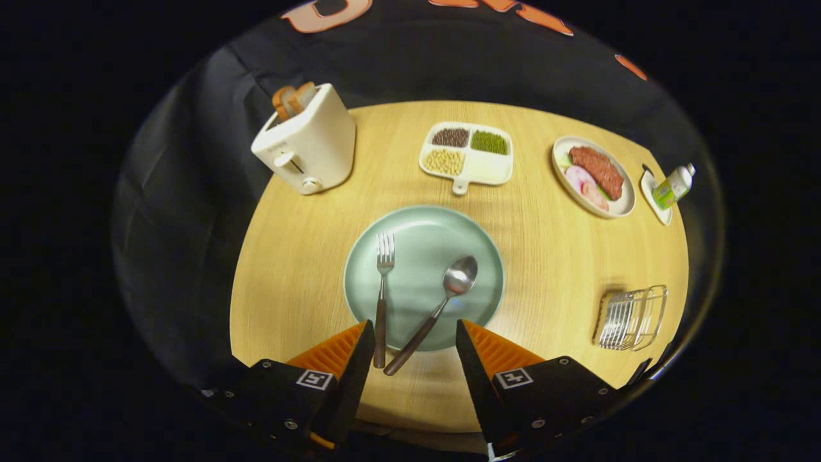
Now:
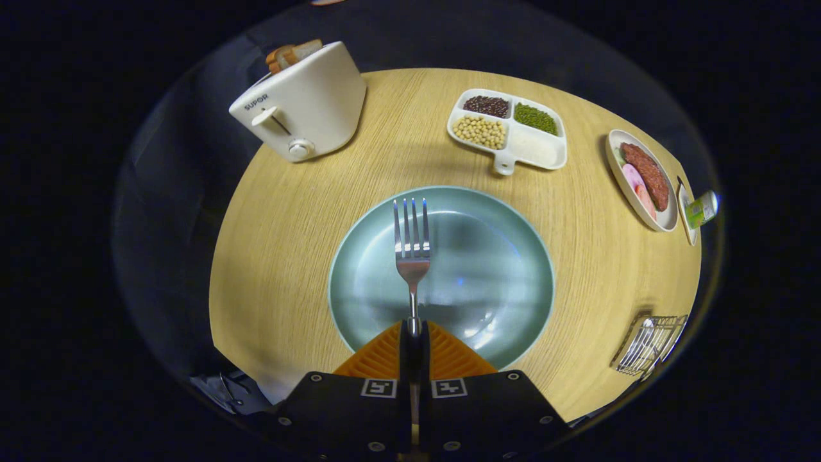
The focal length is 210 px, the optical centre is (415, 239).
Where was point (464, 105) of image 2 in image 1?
[432, 140]
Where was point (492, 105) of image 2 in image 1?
[454, 136]
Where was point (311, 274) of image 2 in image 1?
[327, 278]
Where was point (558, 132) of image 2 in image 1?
[507, 151]
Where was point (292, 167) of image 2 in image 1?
[303, 198]
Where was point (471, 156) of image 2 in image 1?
[438, 181]
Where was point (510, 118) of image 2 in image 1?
[468, 146]
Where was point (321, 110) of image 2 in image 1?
[325, 155]
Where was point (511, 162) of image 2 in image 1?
[465, 184]
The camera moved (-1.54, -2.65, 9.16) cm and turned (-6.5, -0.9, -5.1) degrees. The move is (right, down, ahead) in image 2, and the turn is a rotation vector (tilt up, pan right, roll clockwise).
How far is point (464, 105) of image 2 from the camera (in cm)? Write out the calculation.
In image 1: (432, 140)
Lens distortion: too large to triangulate
Depth ≈ 25.8 cm
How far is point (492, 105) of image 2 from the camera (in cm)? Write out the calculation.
In image 1: (454, 136)
Lens distortion: too large to triangulate
Depth ≈ 24.9 cm
